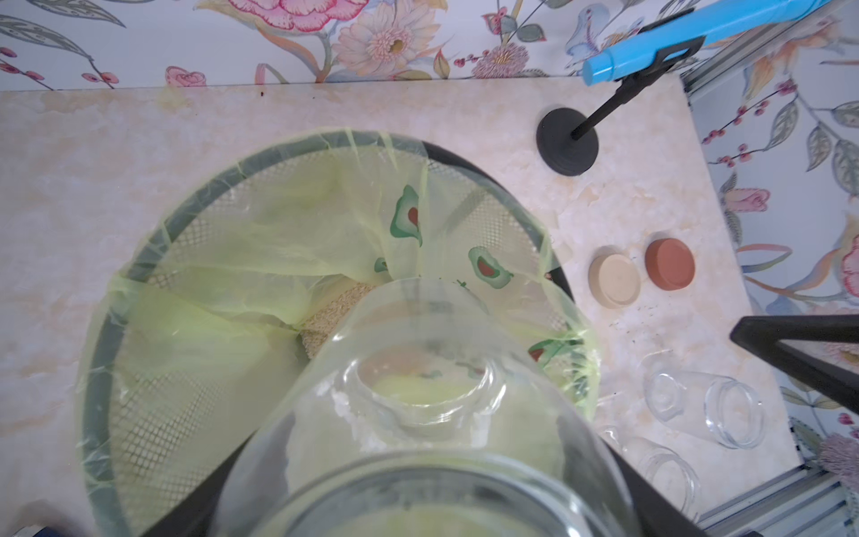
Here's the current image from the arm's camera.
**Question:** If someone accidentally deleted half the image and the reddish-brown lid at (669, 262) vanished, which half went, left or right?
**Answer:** right

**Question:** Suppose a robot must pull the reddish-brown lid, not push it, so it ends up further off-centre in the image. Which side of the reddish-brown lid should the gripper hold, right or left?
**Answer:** right

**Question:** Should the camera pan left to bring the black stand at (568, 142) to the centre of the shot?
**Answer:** no

